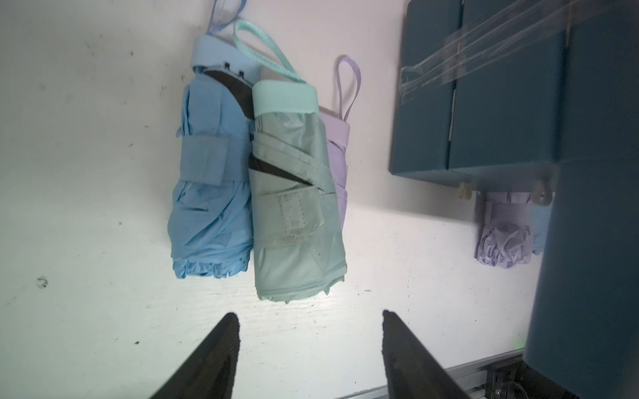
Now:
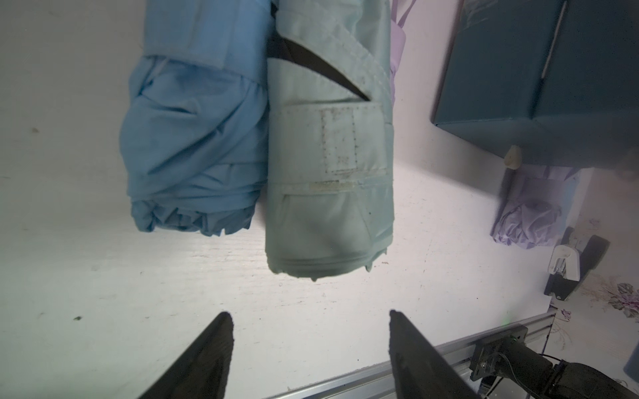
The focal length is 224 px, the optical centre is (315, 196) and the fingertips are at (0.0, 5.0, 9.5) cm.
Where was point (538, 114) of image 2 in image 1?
[450, 167]
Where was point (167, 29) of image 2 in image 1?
[192, 167]
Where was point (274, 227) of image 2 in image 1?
[258, 269]
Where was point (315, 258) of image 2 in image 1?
[284, 288]
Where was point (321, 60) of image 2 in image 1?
[277, 167]
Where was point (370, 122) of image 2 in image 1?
[311, 198]
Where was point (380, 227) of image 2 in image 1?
[331, 262]
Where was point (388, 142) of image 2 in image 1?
[329, 206]
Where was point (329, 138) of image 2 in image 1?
[285, 212]
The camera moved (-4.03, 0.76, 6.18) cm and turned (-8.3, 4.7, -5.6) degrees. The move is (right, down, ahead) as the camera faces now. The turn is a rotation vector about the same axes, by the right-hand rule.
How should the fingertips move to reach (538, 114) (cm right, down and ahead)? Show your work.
In image 1: (450, 167)
Lens distortion: small
Without the rotation = (450, 167) rotated by (8.3, -4.7, 5.6) degrees = (433, 148)
Parallax in x = 433 - 538 = -105 px
Pixels from centre = 433 - 315 = 118 px
Depth = (focal length * move right - pixels from centre * move ahead) / parallax = (224 * (-4.03) - 118 * 6.18) / (-105) = (-902.72 - 729.24) / (-105) = -1631.96 / (-105) = 15.5 cm
Right of the camera ~ 15.5 cm
Down from the camera ~ -5.3 cm
Offset = (right, down, depth) - fingertips = (15.5, -5.3, 15.5) - (0.0, 5.0, 9.5) = (15.5, -10.3, 6.0) cm
Would the fingertips close on that exact spot? no
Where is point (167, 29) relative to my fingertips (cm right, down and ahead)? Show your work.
In image 1: (192, 167)
Lens distortion: small, but non-square pixels can throw off triangulation
Estimated depth ~ 8.1 cm
Right of the camera ~ -5.4 cm
Down from the camera ~ -5.7 cm
Offset = (right, down, depth) - fingertips = (-5.4, -5.7, 8.1) - (0.0, 5.0, 9.5) = (-5.4, -10.7, -1.4) cm
Would the fingertips close on that exact spot? no
